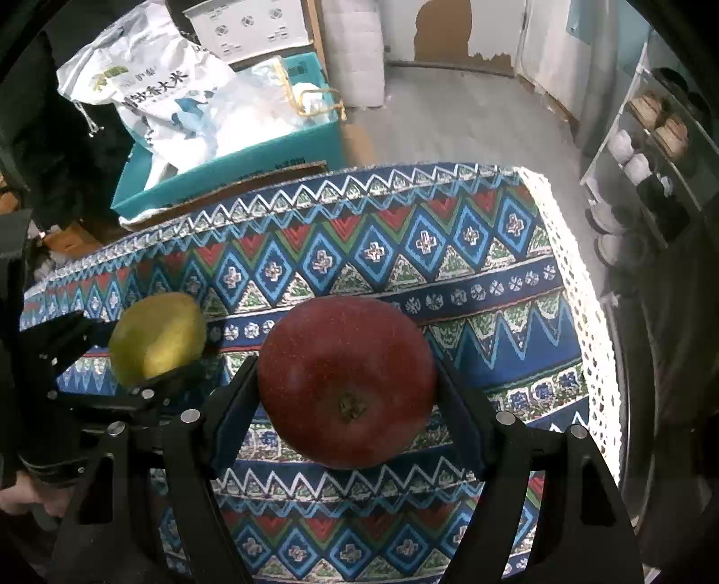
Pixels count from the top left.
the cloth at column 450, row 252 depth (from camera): 18.0 centimeters.
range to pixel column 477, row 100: 86.5 centimeters.
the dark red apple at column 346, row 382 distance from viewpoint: 8.5 centimeters.
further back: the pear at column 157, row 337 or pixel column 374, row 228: Pixel column 374, row 228.
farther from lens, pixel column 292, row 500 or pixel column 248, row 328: Pixel column 248, row 328.
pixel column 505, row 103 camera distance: 85.3 centimeters.
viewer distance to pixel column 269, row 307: 19.1 centimeters.
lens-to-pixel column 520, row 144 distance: 74.2 centimeters.
